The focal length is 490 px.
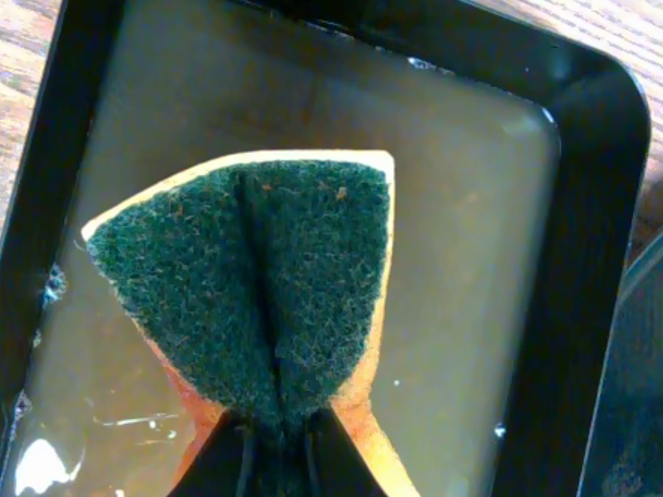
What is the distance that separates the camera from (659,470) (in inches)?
8.86

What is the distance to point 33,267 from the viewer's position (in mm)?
129

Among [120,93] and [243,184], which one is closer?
[243,184]

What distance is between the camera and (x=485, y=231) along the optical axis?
0.643 ft

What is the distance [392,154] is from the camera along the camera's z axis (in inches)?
7.22

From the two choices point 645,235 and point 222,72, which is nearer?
point 222,72

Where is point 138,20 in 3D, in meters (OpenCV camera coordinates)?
(-0.063, -0.075, 0.153)

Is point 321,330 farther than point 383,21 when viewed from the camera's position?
No

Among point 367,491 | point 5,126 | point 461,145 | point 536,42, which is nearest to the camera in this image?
point 367,491

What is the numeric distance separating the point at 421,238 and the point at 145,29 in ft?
0.399

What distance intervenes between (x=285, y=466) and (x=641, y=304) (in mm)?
198

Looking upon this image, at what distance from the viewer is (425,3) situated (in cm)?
15.7

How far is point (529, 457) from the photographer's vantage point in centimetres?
18.4

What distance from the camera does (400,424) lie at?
18.6cm

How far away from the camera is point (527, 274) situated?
0.201 metres

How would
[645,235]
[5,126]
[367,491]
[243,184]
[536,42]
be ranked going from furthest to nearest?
1. [645,235]
2. [536,42]
3. [5,126]
4. [243,184]
5. [367,491]

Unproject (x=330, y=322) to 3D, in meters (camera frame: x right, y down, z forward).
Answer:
(0.000, 0.012, 0.082)

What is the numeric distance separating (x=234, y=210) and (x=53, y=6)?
0.417 feet

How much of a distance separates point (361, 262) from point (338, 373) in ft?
0.062

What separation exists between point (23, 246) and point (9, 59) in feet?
0.230

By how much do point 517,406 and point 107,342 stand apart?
0.152 m

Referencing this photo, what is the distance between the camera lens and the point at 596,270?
0.588ft

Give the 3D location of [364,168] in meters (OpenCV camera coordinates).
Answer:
(0.005, -0.013, 0.081)
